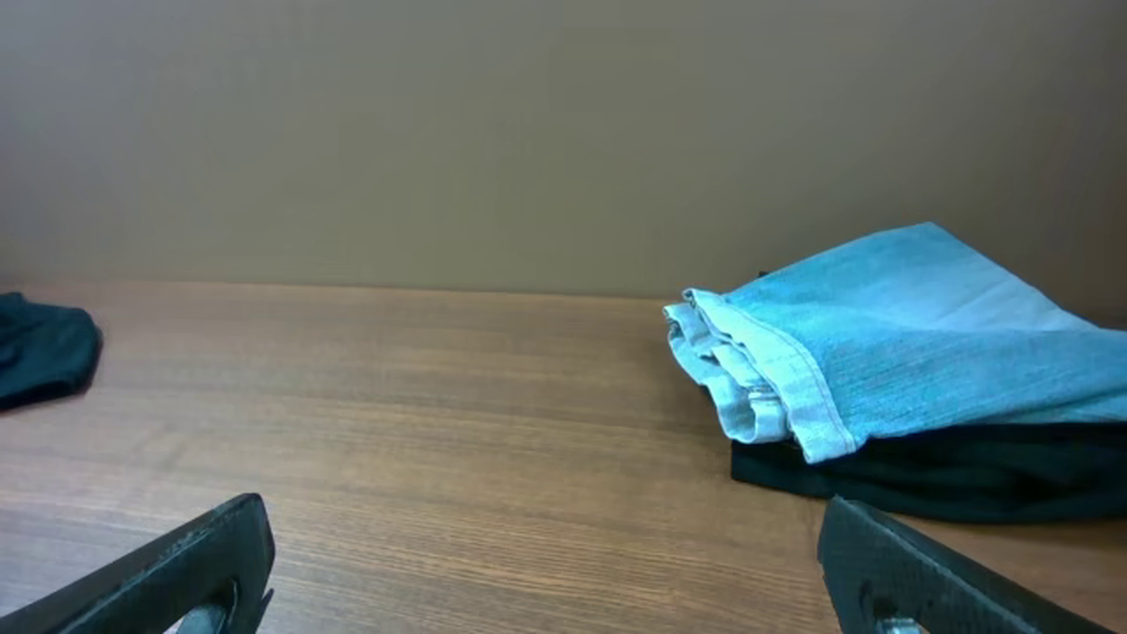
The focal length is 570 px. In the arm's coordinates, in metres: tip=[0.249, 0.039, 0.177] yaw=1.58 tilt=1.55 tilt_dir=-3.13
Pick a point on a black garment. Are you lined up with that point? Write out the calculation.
Black garment: pixel (951, 474)
Going straight down, the gripper lands: below the picture
Offset right in the picture ≈ 0.228 m
Offset up in the picture ≈ 0.194 m
Picture right, in the arm's axes = (cos(yaw), sin(yaw)) = (cos(1.58), sin(1.58)) = (-0.009, 1.000)
Picture up, in the arm's axes = (-sin(yaw), cos(yaw)) = (-1.000, -0.009)
Move = offset right · picture right + offset up · picture up = 0.228 · (-0.009, 1.000) + 0.194 · (-1.000, -0.009) = (-0.196, 0.226) m
Goal = tip + move = (0.249, 0.039) + (-0.196, 0.226) = (0.053, 0.265) m
Length of the move = √((-0.196)² + 0.226²) = 0.299 m
Lined up (within 0.02 m)? 0.299 ≥ 0.02, so no
